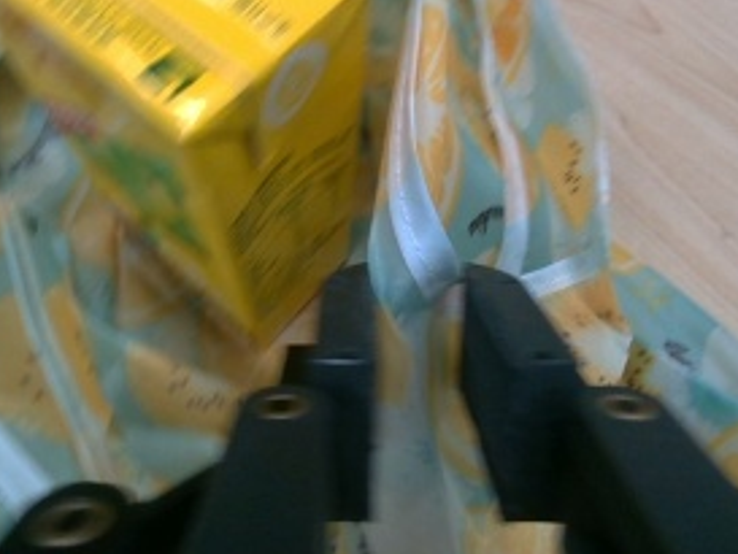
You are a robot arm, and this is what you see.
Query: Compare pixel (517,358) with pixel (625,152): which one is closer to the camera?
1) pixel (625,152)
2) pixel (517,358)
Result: 2
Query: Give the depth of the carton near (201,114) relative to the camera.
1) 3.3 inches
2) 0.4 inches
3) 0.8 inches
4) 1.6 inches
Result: 1
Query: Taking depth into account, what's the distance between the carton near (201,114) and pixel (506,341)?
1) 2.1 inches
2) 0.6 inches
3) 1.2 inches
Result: 1
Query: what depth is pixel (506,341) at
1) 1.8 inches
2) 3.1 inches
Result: 2
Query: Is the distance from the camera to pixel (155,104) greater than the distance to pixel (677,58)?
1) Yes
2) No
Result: 2
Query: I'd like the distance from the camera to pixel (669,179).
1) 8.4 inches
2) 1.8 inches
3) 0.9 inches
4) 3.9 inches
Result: 1
